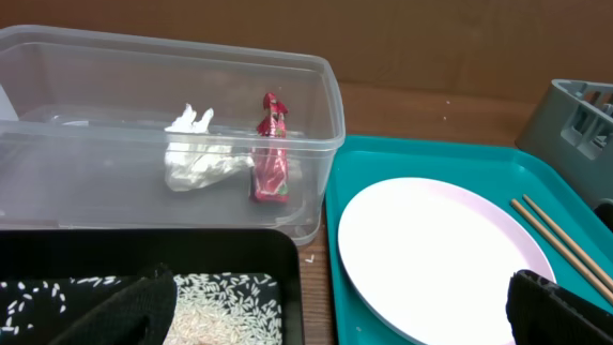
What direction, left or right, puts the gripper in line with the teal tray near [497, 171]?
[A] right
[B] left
[A]
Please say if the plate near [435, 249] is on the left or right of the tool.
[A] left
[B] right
[B]
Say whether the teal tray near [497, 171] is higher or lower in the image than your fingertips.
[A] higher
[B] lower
[A]
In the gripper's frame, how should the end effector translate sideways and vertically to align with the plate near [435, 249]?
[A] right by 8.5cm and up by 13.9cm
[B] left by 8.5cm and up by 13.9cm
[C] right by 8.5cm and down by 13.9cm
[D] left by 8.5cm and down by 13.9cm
[C]
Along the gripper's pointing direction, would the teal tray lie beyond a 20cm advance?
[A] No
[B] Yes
[B]
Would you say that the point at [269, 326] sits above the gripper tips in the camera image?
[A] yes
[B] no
[B]
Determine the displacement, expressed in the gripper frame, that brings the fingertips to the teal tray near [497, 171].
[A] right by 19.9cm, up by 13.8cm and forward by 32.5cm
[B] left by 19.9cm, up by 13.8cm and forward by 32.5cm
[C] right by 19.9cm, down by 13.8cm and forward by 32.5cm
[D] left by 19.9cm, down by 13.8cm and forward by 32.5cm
[C]
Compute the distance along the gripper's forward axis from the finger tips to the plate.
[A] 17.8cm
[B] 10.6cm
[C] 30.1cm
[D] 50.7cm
[A]
